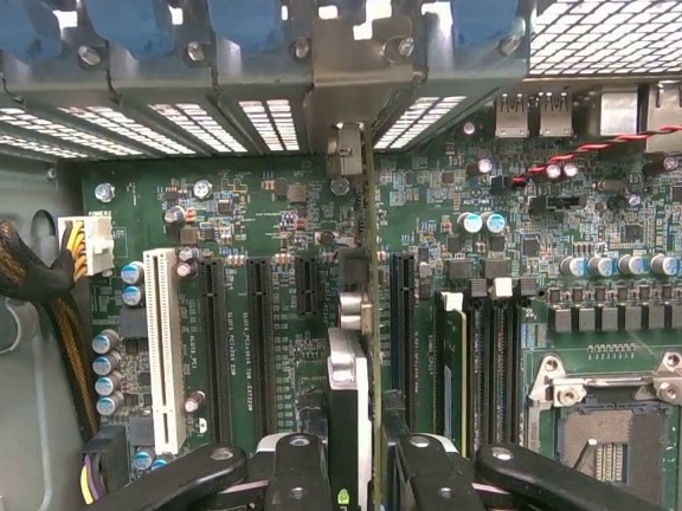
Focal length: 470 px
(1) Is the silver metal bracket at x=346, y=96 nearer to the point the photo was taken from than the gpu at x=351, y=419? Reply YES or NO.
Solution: YES
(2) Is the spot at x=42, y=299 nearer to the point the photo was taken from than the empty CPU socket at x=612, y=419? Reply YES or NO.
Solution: YES
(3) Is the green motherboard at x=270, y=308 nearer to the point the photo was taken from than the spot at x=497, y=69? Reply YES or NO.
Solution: NO
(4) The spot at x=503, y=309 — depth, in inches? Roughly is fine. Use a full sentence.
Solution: The spot at x=503, y=309 has a depth from the camera of 8 inches.
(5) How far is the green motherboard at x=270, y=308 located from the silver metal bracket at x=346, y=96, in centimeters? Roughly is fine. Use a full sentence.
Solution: The segment joining the green motherboard at x=270, y=308 and the silver metal bracket at x=346, y=96 has a length of 12 centimeters.
